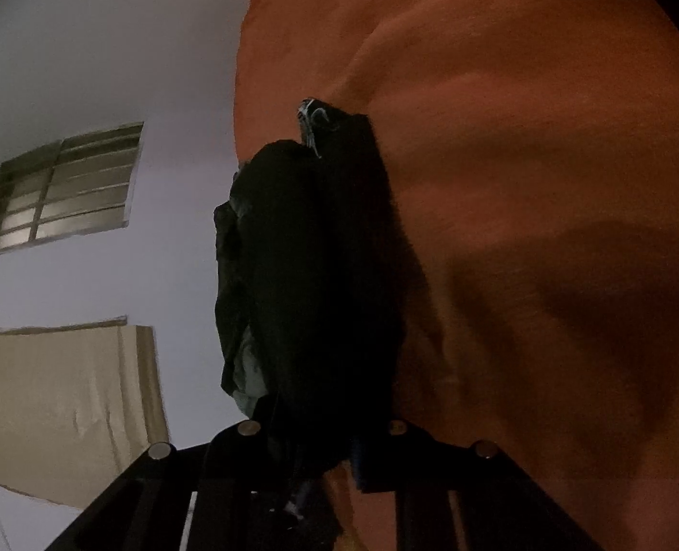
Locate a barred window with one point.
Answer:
[63, 189]

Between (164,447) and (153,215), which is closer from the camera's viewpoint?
(164,447)

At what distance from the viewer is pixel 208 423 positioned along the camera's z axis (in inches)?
28.80

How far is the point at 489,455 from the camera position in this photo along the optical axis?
0.061 metres

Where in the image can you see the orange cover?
(515, 160)

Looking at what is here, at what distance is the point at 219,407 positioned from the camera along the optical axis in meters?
0.753

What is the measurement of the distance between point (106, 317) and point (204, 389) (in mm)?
411

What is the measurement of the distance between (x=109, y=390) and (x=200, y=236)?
581mm

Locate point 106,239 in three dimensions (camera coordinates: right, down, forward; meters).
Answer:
(-0.814, -0.140, 0.796)

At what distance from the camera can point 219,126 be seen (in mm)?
1015

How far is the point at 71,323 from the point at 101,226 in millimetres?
375

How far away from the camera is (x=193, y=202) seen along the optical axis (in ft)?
2.971

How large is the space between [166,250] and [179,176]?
0.296 meters

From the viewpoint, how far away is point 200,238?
876mm

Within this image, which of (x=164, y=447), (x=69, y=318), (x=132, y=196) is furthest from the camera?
(x=132, y=196)

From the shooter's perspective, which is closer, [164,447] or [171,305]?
[164,447]

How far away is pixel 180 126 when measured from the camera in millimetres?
977

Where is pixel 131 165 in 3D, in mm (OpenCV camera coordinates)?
(-826, -458, 910)

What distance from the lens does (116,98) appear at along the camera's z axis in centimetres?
77.5
